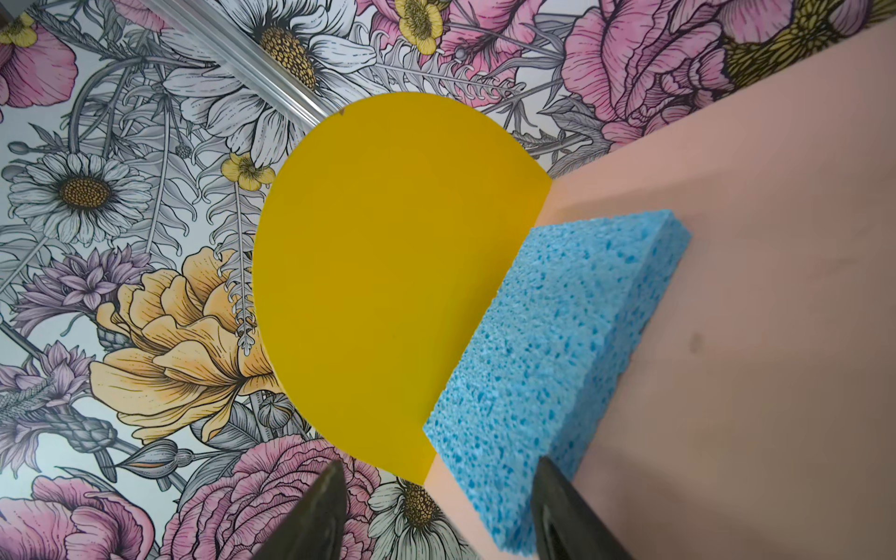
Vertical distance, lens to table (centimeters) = 10.2
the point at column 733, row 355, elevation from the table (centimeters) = 0.0
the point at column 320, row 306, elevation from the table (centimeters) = 9.2
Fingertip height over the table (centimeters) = 4.4
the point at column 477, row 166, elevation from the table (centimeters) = 5.5
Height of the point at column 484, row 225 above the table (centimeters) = 3.4
